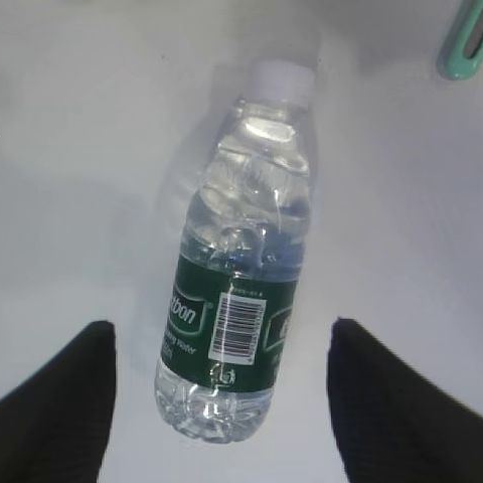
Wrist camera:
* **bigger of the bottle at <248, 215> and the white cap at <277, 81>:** The bottle.
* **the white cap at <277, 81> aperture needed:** 0.02 meters.
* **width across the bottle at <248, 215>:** 0.06 meters.
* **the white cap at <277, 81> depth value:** 0.22 meters.
